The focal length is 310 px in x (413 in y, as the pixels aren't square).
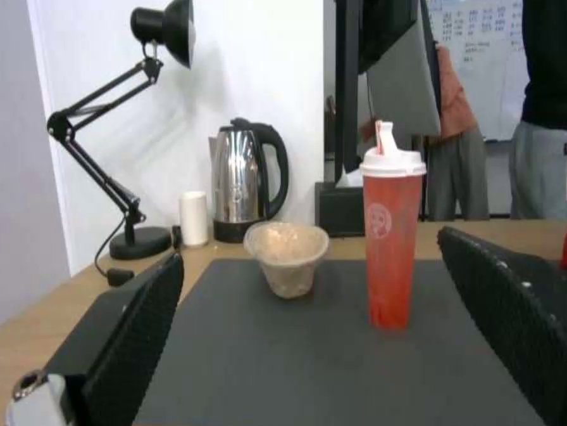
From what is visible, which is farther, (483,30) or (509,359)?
(483,30)

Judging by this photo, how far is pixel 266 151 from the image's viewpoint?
35.95 inches

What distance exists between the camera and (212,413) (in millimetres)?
322

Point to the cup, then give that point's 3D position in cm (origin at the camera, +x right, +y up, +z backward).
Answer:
[390,245], at (14.3, -3.2, -41.3)

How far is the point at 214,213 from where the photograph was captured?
819 mm

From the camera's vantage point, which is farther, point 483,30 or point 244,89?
point 483,30

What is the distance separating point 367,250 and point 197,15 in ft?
2.338

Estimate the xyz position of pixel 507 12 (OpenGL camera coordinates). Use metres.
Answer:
(1.841, 1.238, -2.562)

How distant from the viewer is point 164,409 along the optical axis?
328 millimetres

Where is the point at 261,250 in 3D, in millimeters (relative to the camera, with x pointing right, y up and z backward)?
(-43, -54, -593)

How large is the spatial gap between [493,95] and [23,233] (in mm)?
3252

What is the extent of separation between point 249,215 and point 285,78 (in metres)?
0.308

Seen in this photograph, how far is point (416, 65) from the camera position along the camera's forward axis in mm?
1721

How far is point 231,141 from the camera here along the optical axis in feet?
2.572

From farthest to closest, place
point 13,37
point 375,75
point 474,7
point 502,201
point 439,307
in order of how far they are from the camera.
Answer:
point 502,201 → point 474,7 → point 375,75 → point 13,37 → point 439,307

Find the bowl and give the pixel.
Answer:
(286, 257)

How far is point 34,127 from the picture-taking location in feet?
3.028

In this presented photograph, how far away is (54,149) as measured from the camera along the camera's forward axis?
3.184ft

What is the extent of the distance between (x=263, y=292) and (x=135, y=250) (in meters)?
0.360
